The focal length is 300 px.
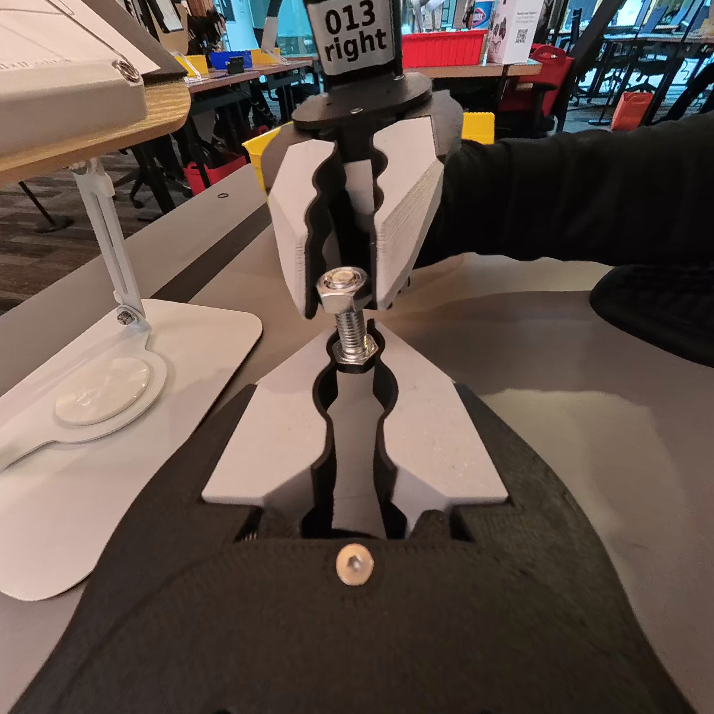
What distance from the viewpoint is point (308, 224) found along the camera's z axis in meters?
0.105

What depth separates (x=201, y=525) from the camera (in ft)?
0.191

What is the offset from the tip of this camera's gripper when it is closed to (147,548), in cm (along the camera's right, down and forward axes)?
(-3.8, 5.0, -9.7)

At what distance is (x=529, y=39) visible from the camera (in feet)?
3.971

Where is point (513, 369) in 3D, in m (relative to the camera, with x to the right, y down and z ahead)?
(0.124, 0.010, 0.238)

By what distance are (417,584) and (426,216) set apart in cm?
10.3

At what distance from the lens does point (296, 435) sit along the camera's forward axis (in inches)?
3.04

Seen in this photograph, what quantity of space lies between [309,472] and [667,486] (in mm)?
225

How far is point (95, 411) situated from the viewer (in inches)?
8.37

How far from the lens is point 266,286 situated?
1.094ft

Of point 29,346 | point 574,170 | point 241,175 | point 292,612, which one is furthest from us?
point 241,175

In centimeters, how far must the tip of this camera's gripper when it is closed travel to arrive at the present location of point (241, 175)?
63.0

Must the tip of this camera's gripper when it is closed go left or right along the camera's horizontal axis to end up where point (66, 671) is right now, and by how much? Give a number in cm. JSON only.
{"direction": "left", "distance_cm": 4.0}

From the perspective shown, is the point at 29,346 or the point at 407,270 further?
the point at 29,346

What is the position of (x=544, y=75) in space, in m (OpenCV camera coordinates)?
(1.030, -1.547, 1.645)

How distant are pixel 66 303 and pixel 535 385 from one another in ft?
1.534

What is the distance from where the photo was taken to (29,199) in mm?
2675

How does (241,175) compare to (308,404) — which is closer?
(308,404)

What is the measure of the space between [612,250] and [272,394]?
0.973 feet

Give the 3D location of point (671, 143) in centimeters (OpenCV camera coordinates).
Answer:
(21.8, -14.8, 20.8)

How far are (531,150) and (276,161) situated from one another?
0.190 m

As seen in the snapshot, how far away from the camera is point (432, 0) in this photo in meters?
2.512

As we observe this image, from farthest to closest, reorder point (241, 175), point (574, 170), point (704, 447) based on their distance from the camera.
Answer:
point (241, 175) → point (574, 170) → point (704, 447)

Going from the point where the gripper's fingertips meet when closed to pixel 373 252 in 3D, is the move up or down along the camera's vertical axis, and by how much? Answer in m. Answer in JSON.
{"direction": "up", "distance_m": 0.017}

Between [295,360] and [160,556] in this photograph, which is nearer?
[160,556]

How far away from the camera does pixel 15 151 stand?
12.7 centimetres

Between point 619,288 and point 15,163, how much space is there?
413 millimetres
